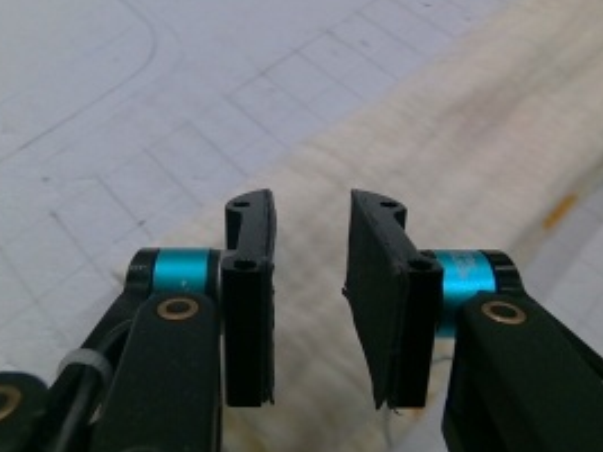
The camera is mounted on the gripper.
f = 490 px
Q: Is point (239, 174) nearer than 0.13 m to the camera or not? (yes/no)
A: no
Q: Is the cloth @ (462, 142) nearer than 0.47 m to the camera or not? (yes/no)
A: yes
Q: Is point (185, 221) nearer than 0.2 m to the camera or not? (yes/no)
A: yes
Q: Is point (475, 154) nearer than 0.08 m to the camera or not? (yes/no)
A: no
Q: Is point (313, 237) nearer than 0.3 m to the camera or not? (yes/no)
A: yes
Q: Is point (192, 102) nearer than 0.37 m to the camera or not? (yes/no)
A: yes
Q: Compared with point (23, 365), is point (205, 318) closer to the camera? (yes/no)
A: yes
Q: how far is it point (239, 174) to the cloth @ (462, 142)
In meters, please. Round it.
A: about 0.09 m
